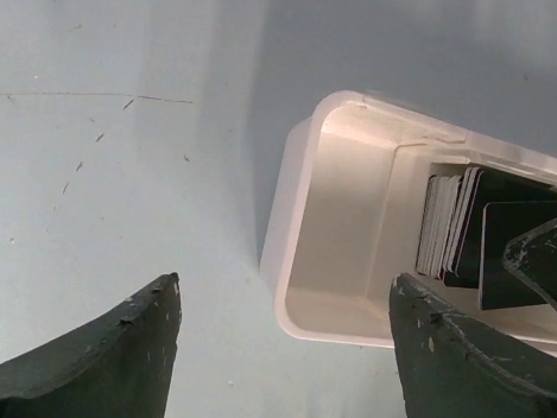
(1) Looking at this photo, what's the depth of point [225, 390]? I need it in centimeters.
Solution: 26 centimeters
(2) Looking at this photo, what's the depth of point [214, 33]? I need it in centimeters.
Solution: 24 centimeters
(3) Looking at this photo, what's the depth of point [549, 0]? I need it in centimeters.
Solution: 30 centimeters
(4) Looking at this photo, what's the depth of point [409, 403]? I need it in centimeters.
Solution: 12 centimeters
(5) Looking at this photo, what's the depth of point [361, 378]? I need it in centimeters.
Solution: 28 centimeters
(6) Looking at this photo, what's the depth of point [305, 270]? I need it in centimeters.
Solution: 26 centimeters
